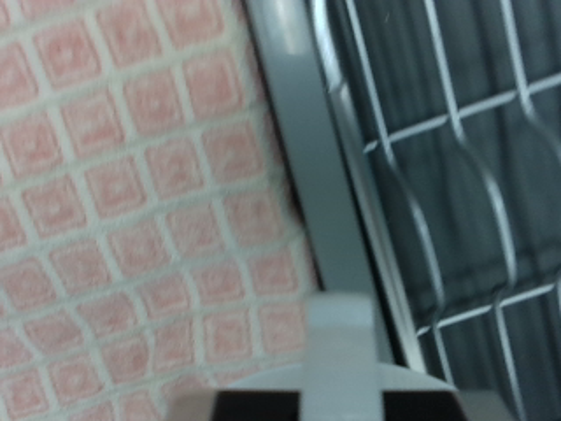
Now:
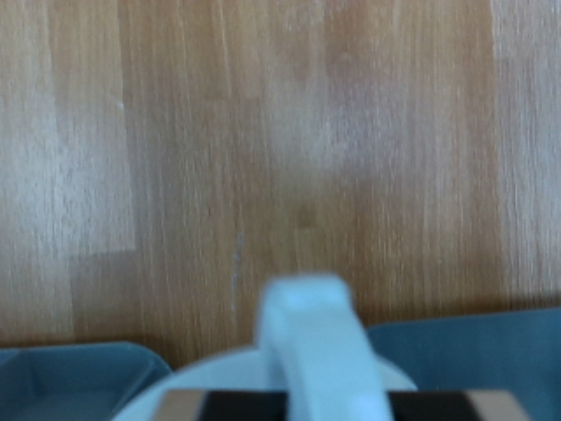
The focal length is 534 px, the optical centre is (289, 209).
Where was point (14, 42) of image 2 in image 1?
out of view
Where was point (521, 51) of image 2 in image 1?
out of view
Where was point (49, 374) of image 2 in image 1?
out of view
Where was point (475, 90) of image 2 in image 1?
out of view
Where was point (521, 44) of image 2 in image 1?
out of view
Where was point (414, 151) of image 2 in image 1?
out of view
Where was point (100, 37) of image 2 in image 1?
out of view
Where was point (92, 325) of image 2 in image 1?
out of view
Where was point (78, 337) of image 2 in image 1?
out of view
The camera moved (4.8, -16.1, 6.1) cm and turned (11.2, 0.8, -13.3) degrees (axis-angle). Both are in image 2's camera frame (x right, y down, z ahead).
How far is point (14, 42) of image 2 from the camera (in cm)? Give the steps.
Match in image 1: out of view, so can't triangulate
Depth: about 21.3 cm
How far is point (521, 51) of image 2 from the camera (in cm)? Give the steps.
Match in image 1: out of view, so can't triangulate
Depth: about 21.5 cm
